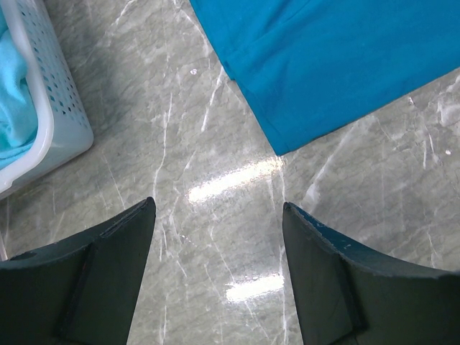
from the fingertips, is the cloth at pixel (313,65) under 5 inches away
Write 1 for yes and 0 for no. 0
